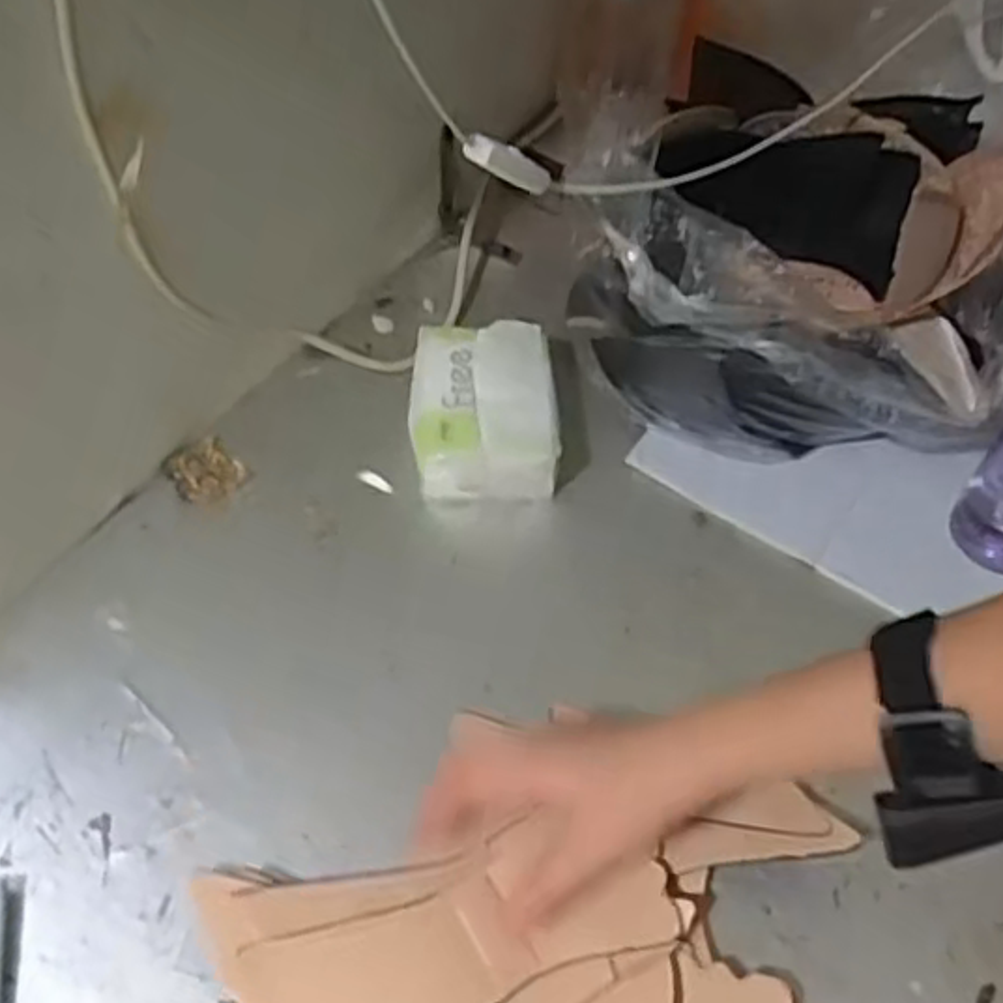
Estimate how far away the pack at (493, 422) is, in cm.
73.7
